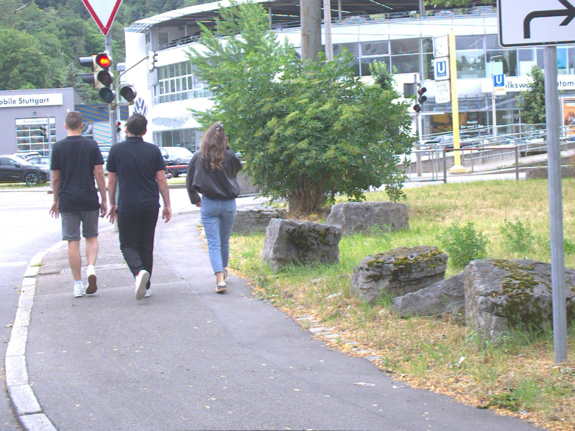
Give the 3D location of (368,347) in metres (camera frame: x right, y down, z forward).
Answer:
(0.59, 0.96, 8.99)

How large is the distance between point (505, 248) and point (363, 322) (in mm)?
4773

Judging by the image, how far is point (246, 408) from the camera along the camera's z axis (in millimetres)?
7140

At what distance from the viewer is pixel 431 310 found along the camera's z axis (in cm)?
946

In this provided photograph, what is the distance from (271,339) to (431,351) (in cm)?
177

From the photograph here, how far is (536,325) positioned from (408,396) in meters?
0.92

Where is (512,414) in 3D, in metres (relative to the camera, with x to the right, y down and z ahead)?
(1.23, 1.09, 6.79)

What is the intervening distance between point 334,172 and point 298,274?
23.6ft

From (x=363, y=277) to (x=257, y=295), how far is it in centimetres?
102

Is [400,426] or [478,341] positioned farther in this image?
[478,341]

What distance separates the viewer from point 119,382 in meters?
8.05

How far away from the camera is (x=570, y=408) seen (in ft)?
22.1

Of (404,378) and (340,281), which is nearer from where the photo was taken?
(404,378)

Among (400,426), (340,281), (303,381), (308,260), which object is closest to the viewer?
(400,426)

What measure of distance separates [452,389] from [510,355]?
2.01ft

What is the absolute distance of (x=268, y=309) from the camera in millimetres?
10887

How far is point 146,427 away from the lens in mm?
6778

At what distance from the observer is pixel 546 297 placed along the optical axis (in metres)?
7.97

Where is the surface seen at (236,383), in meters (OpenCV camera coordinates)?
(-0.32, 1.06, 7.78)

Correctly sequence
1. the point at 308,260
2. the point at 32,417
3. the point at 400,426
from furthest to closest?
the point at 308,260 > the point at 32,417 > the point at 400,426

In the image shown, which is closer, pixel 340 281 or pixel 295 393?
pixel 295 393

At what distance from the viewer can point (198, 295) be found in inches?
464

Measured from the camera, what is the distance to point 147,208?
11258 millimetres
